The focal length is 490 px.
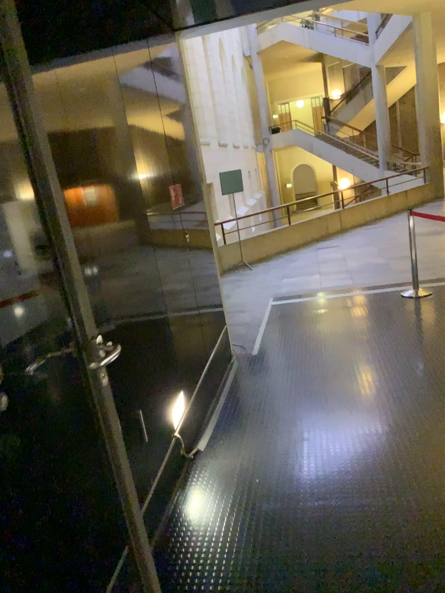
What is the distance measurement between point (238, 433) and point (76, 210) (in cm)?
176

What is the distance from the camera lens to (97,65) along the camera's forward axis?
2176 millimetres

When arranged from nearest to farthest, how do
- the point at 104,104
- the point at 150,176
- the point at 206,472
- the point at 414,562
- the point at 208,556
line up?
1. the point at 414,562
2. the point at 208,556
3. the point at 104,104
4. the point at 206,472
5. the point at 150,176

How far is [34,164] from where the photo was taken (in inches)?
50.6

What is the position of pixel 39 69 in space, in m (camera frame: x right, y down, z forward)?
(-0.65, -0.79, 1.75)

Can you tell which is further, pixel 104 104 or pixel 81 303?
pixel 104 104

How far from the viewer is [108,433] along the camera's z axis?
1.48 meters

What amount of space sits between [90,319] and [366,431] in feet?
6.64

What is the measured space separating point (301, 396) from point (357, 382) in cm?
43

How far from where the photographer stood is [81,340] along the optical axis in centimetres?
141

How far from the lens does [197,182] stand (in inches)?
166

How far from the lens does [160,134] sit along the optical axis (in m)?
3.31

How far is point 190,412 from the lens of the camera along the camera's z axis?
320cm

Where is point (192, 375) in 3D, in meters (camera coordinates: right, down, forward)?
(-0.19, 0.57, 3.29)

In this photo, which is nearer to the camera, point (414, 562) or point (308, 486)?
point (414, 562)

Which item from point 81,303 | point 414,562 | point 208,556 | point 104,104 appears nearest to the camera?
point 81,303

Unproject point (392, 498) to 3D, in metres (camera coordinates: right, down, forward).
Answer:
(0.78, 0.95, 2.24)

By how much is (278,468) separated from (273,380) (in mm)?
1224

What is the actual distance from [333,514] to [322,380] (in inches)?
60.0

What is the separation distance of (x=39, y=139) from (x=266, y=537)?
1.82 m

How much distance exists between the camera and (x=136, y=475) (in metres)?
2.31

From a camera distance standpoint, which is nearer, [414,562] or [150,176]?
[414,562]

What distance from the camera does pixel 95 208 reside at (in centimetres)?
212
